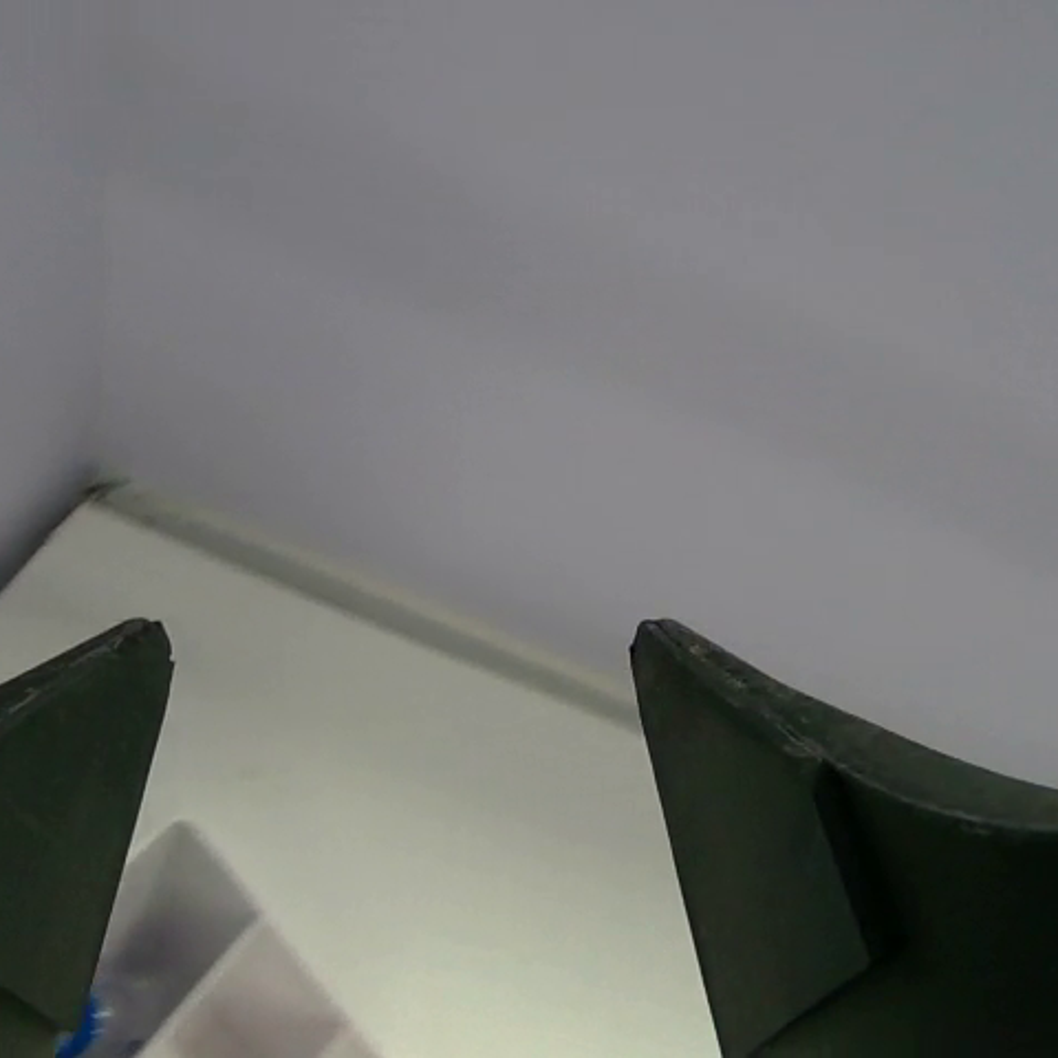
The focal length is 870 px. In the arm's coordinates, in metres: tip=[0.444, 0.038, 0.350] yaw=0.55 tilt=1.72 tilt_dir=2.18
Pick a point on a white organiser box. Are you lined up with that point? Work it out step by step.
White organiser box: at (221, 986)
Where the gripper would land if it went straight down: below the picture
Error right in the picture ≈ 0.000 m
Error up in the picture ≈ 0.029 m
Picture right, in the arm's axes = (cos(yaw), sin(yaw)) = (cos(0.55), sin(0.55)) = (0.853, 0.523)
Picture up, in the arm's axes = (-sin(yaw), cos(yaw)) = (-0.523, 0.853)
Move = error right · picture right + error up · picture up = 0.000 · (0.853, 0.523) + 0.029 · (-0.523, 0.853) = (-0.015, 0.025) m
Goal = tip + move = (0.444, 0.038) + (-0.015, 0.025) = (0.429, 0.063) m
Length of the move = √((-0.015)² + 0.025²) = 0.029 m
Lined up (within 0.02 m)? 0.029 ≥ 0.02, so no
